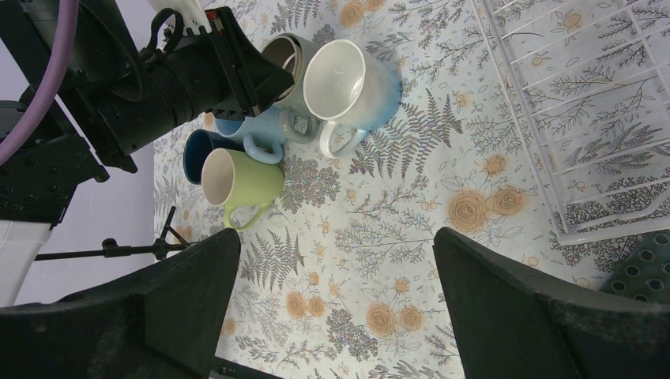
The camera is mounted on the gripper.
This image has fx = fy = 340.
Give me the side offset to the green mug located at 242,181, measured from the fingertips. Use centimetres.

12.9 centimetres to the left

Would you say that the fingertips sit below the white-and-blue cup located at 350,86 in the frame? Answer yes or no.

yes

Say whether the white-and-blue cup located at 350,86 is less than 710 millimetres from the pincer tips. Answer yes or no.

yes

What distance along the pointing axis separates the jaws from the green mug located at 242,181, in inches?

approx. 8.9 inches

